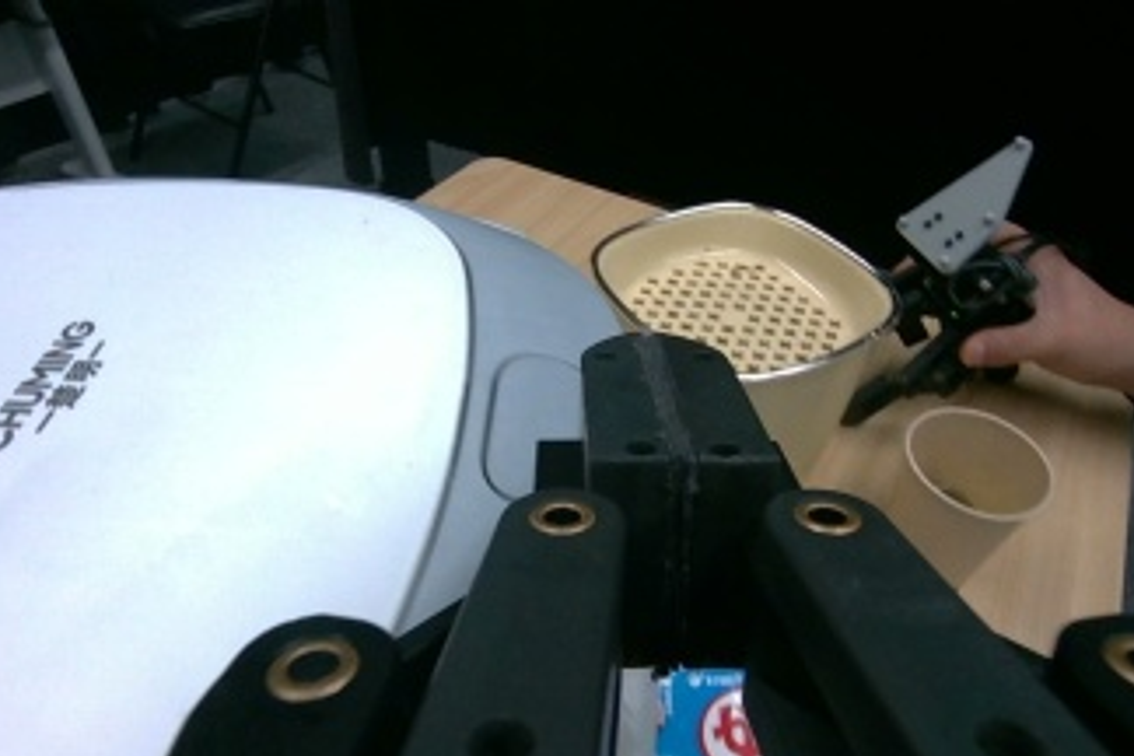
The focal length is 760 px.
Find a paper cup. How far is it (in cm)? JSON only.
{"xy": [978, 481], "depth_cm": 41.9}
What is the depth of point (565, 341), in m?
0.169
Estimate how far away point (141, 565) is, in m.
0.122
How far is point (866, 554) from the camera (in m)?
0.073
